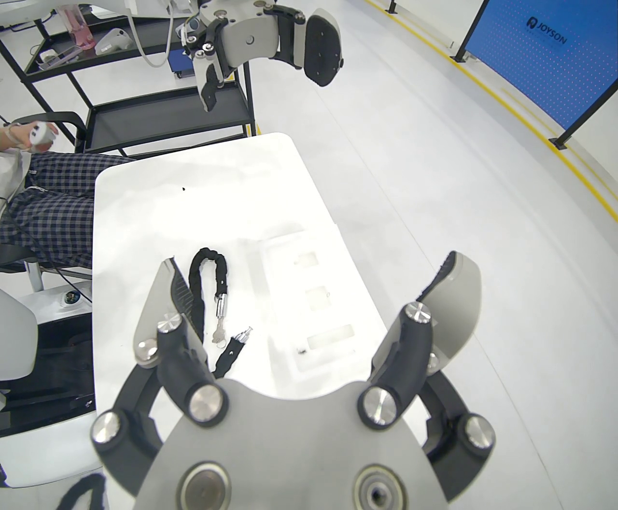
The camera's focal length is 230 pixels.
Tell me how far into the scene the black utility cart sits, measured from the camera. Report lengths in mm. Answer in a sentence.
Seen from the camera, the black utility cart lies at a depth of 1030 millimetres.
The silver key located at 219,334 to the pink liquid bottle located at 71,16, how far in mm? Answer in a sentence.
The distance from the silver key located at 219,334 to the pink liquid bottle located at 71,16 is 1230 millimetres.
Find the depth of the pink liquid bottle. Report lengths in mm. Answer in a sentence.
In camera coordinates, the pink liquid bottle has a depth of 705 millimetres.
